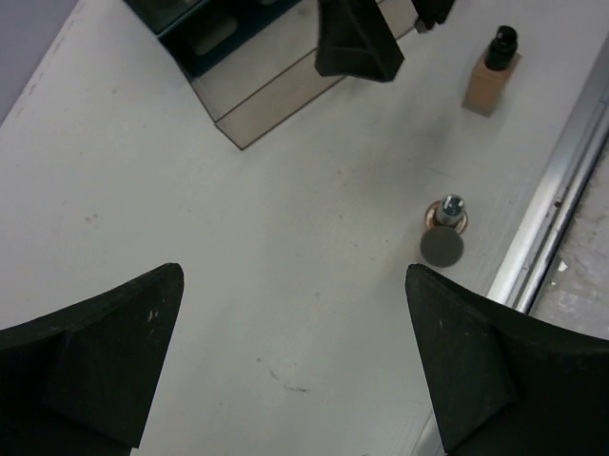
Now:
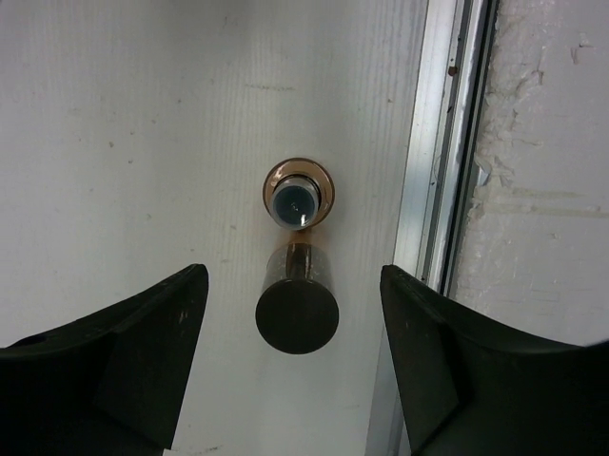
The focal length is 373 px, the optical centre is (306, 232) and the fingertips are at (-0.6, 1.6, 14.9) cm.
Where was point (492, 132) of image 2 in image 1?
[576, 240]
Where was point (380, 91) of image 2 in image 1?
[506, 195]
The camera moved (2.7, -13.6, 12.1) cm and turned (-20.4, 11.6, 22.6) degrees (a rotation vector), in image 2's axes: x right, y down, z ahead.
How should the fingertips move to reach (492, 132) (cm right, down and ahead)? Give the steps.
In image 1: (576, 240)
Lens distortion: small
Corrected for the turn = (576, 240) rotated by (20.4, -11.6, -22.6) degrees = (454, 21)
Shift in y = 21 - 132 = -111 px
Pixels from centre = 21 - 232 = -211 px
Depth = (focal length * move down - pixels from centre * move ahead) / shift = (373 * (-13.6) - (-211) * 12.1) / (-111) = (-5072.8 - (-2553.1)) / (-111) = -2519.7 / (-111) = 22.7 cm
Right of the camera = (x - centre x) * depth / focal length = (492 - 306) * 22.7 / 373 = 11.3 cm
Down from the camera = (y - centre y) * depth / focal length = (132 - 232) * 22.7 / 373 = -6.1 cm
Offset = (right, down, depth) - fingertips = (11.3, -6.1, 22.7) - (-0.6, 1.6, 14.9) = (11.9, -7.7, 7.8) cm
Would the fingertips close on that exact spot? no
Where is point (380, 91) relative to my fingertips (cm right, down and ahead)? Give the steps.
In image 1: (506, 195)
Lens distortion: small
Corrected for the turn = (506, 195) rotated by (20.4, -11.6, -22.6) degrees = (381, -5)
Shift in y = -5 - 91 = -96 px
Pixels from centre = -5 - 232 = -237 px
Depth = (focal length * move down - pixels from centre * move ahead) / shift = (373 * (-13.6) - (-237) * 12.1) / (-96) = (-5072.8 - (-2867.7)) / (-96) = -2205.1 / (-96) = 23.0 cm
Right of the camera = (x - centre x) * depth / focal length = (380 - 306) * 23.0 / 373 = 4.6 cm
Down from the camera = (y - centre y) * depth / focal length = (91 - 232) * 23.0 / 373 = -8.7 cm
Offset = (right, down, depth) - fingertips = (4.6, -8.7, 23.0) - (-0.6, 1.6, 14.9) = (5.2, -10.3, 8.1) cm
Would the fingertips close on that exact spot? no
